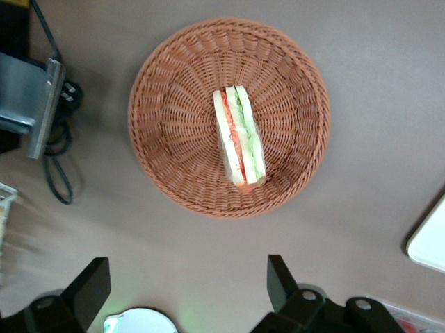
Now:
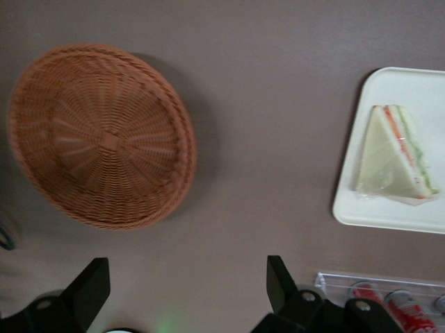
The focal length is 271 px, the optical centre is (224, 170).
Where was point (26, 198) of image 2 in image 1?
[105, 155]
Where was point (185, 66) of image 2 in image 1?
[329, 72]
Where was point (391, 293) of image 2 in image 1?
[425, 330]
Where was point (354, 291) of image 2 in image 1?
hidden
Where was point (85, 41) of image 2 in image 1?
[239, 17]
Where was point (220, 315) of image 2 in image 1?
[256, 316]
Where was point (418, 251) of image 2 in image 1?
out of view
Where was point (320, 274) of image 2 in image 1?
hidden
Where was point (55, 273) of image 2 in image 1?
[103, 238]
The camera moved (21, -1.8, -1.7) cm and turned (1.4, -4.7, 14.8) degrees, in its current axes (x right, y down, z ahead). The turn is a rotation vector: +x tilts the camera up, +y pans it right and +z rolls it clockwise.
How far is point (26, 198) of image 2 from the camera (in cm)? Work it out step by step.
Same point in image 1: (105, 155)
Lens distortion: small
With the camera's turn undone = (105, 155) rotated by (-1.4, 4.7, -14.8) degrees = (131, 189)
Disparity in x = 131 - 26 = 105 px
Pixels from centre = 131 - 224 = -93 px
Depth = (focal length · move right - pixels from centre · move ahead) / disparity = (271 · 21 - (-93) · (-1.7)) / 105 = (5691 - 158.1) / 105 = 5532.9 / 105 = 52.7 cm
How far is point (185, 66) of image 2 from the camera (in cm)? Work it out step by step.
Same point in image 1: (329, 72)
Lens distortion: small
With the camera's turn undone = (329, 72) rotated by (-1.4, 4.7, -14.8) degrees = (325, 50)
Disparity in x = 325 - 185 = 140 px
Pixels from centre = 325 - 224 = 101 px
Depth = (focal length · move right - pixels from centre · move ahead) / disparity = (271 · 21 - 101 · (-1.7)) / 140 = (5691 - (-171.7)) / 140 = 5862.7 / 140 = 41.9 cm
